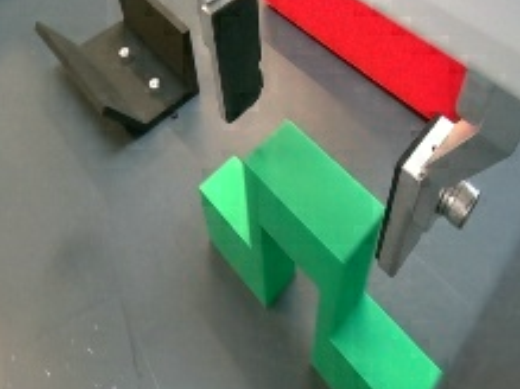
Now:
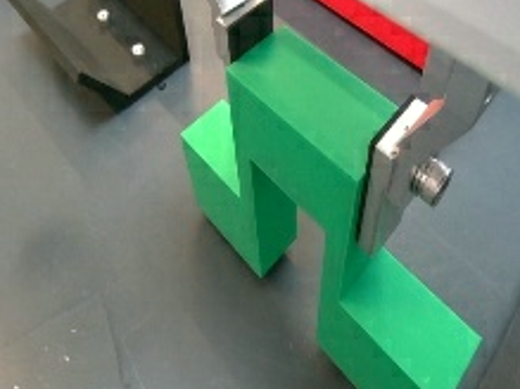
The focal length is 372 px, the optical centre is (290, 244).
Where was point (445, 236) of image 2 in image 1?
[420, 253]
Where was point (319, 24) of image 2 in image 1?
[316, 61]
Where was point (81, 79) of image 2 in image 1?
[106, 112]
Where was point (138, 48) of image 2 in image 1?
[155, 82]
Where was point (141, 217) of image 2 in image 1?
[154, 231]
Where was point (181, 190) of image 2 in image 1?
[189, 209]
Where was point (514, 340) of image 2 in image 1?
[473, 345]
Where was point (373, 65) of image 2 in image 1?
[363, 99]
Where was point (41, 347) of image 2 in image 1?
[68, 340]
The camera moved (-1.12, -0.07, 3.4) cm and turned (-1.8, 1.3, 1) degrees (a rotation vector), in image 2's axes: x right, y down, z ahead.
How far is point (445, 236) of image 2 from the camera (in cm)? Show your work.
Match in image 1: (420, 253)
Lens distortion: small
Corrected for the turn = (420, 253) rotated by (1.8, -1.3, -1) degrees = (411, 239)
Shift in x = 411 - 445 = -34 px
Pixels from centre = 411 - 290 = 121 px
Depth = (focal length * move right - pixels from centre * move ahead) / shift = (372 * (-1.12) - 121 * 3.4) / (-34) = (-416.64 - 411.4) / (-34) = -828.04 / (-34) = 24.4 cm
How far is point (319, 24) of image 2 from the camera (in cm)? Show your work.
Match in image 1: (316, 61)
Lens distortion: small, but non-square pixels can throw off triangulation
Depth by eye ~ 32.9 cm
